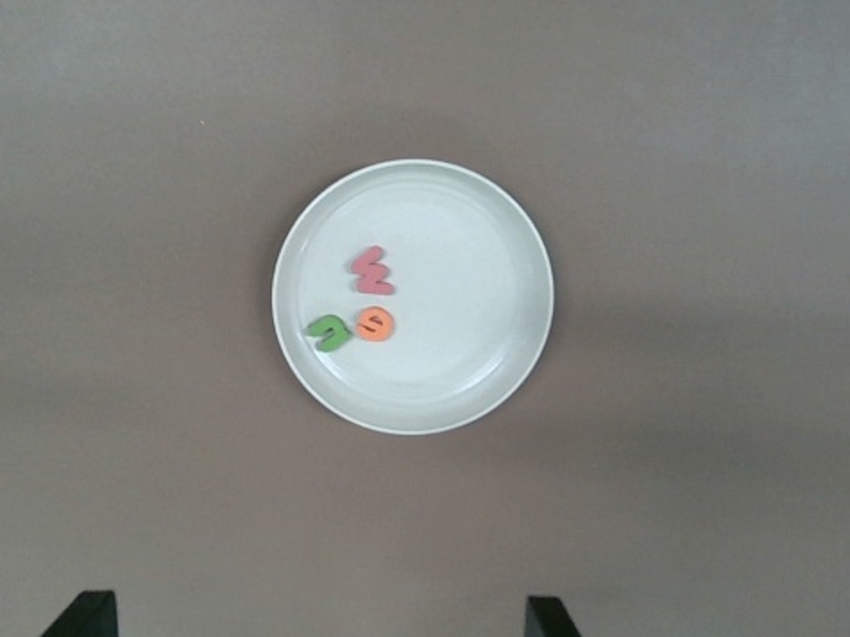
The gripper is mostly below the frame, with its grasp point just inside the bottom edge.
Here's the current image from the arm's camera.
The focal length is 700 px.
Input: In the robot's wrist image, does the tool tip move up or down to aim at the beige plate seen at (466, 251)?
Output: Up.
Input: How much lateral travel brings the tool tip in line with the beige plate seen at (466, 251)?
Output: 0.081 m to the right.
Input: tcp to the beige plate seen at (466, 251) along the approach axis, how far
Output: 0.347 m.
